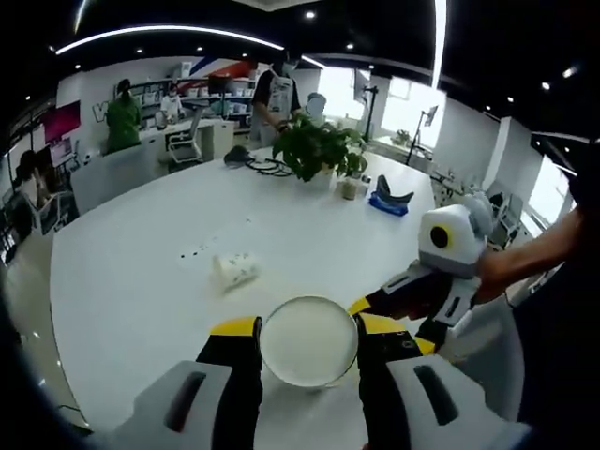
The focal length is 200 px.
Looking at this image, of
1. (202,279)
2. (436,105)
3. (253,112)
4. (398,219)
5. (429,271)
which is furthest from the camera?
(436,105)

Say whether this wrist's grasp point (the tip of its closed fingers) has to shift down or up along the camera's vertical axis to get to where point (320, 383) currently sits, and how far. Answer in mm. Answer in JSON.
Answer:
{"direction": "down", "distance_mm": 23}

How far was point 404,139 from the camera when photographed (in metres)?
3.509

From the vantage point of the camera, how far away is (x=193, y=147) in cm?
201.9

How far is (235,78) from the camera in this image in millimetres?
4405

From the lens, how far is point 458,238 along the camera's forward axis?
0.145 meters

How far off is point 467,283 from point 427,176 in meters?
1.802

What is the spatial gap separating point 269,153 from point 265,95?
21.09 inches

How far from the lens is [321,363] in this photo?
3.08 inches

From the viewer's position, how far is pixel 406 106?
416.5cm

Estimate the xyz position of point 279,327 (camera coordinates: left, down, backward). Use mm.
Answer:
(13, 52, -90)

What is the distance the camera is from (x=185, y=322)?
29.4 centimetres

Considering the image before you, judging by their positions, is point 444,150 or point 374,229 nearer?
point 374,229

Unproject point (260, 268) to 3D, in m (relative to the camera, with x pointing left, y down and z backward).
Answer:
(0.103, 0.101, -0.446)

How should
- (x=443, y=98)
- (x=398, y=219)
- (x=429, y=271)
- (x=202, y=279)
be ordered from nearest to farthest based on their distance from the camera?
(x=429, y=271), (x=202, y=279), (x=398, y=219), (x=443, y=98)

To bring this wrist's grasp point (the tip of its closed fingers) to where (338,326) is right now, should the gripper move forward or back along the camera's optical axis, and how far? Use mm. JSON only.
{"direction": "back", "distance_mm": 32}

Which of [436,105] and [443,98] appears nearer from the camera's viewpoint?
[436,105]

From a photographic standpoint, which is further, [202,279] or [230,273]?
[202,279]

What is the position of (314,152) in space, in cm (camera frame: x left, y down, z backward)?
(-3.4, -25.4, -66.5)

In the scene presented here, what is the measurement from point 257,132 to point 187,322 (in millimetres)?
1456

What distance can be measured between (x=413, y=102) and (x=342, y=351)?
5.937 meters

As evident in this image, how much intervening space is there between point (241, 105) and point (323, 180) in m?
5.384

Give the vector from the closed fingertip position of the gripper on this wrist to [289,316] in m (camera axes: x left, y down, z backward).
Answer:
(0.005, -0.003, 0.029)

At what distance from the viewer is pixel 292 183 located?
874 millimetres

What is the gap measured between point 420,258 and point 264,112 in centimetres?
147.8

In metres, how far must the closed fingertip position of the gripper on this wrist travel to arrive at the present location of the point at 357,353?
0.052

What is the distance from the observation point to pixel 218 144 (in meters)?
2.714
